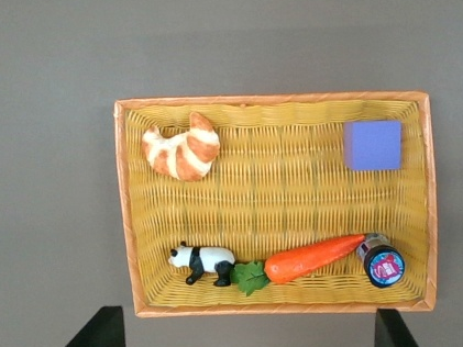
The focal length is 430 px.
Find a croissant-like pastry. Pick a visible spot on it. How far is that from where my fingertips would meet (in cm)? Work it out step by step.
Where the fingertips would meet: at (249, 333), depth ≈ 16.4 cm
Croissant-like pastry: at (183, 156), depth ≈ 54.7 cm
Forward = object depth - fingertip depth = 54.7 - 16.4 = 38.3 cm
Right of the fingertips ≈ -10.9 cm
Down from the fingertips ≈ -8.3 cm
Straight-line distance = sqrt(forward^2 + right^2 + down^2) = sqrt(38.3^2 + (-10.9)^2 + (-8.3)^2) = 40.7 cm
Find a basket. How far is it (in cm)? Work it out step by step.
Pixel: (278, 190)
Edge pixels: (122, 207), (434, 200)
Apparent span = sqrt((434 - 122)^2 + (207 - 200)^2) = 312 px
Actual span ≈ 39.6 cm
Depth = focal length * actual span / apparent span = 430 * 39.6 / 312 = 54.6 cm
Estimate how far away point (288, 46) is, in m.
0.59
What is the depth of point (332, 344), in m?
0.62
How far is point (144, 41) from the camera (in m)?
0.59
